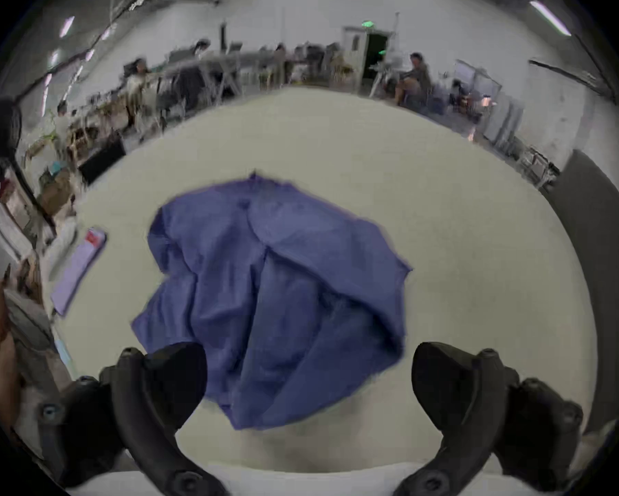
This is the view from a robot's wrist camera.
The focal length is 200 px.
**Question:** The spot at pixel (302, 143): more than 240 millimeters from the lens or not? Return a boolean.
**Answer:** true

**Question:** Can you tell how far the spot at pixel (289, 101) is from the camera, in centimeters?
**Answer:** Its depth is about 53.7 centimeters.

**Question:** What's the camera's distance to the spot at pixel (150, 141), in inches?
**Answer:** Close to 14.5 inches.

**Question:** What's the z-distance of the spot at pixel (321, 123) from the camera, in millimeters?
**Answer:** About 419 millimeters.

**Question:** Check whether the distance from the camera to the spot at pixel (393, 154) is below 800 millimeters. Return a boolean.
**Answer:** true

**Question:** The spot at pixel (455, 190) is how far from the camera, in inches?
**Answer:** Approximately 12.1 inches.

